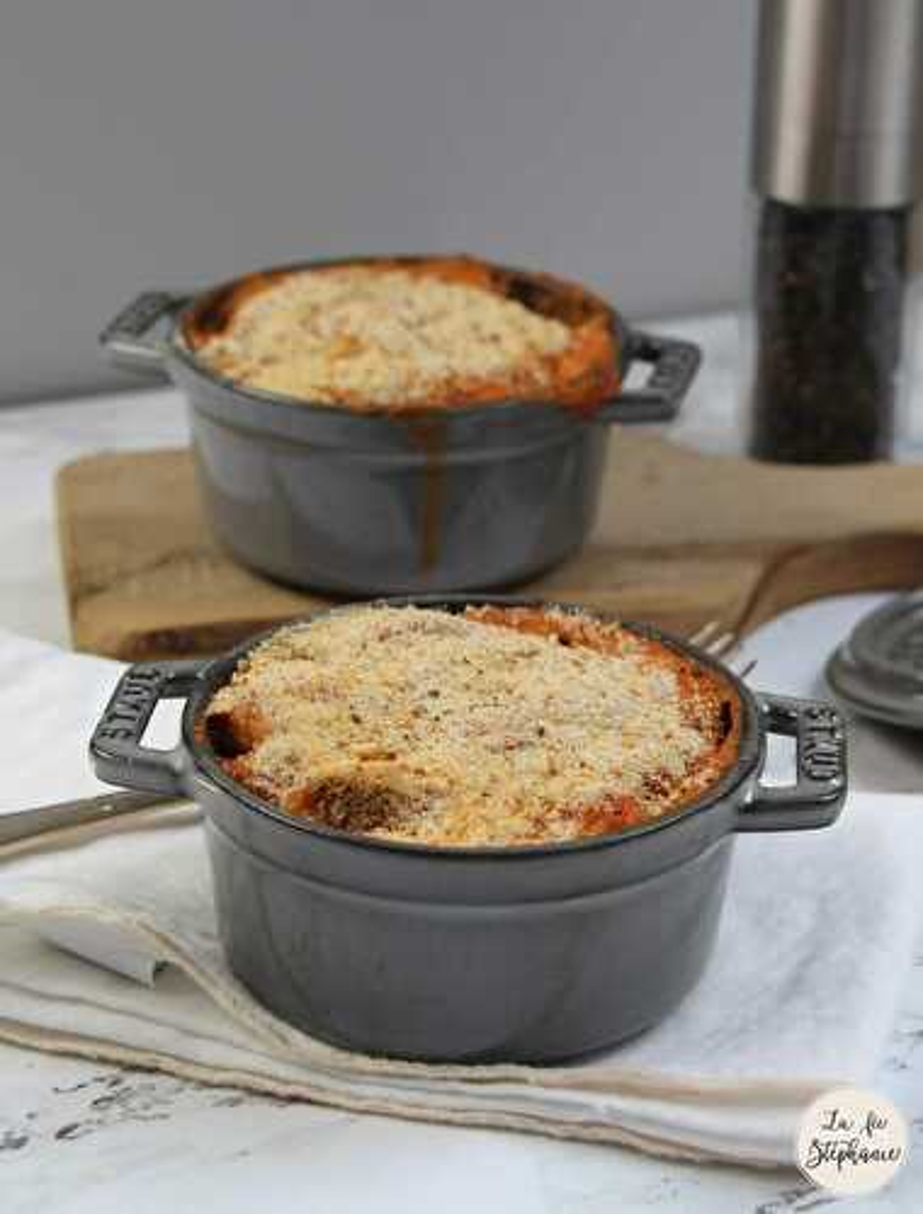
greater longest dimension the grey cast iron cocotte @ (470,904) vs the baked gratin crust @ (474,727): The grey cast iron cocotte.
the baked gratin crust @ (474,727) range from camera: 25.0 inches.
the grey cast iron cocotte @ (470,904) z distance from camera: 23.7 inches.
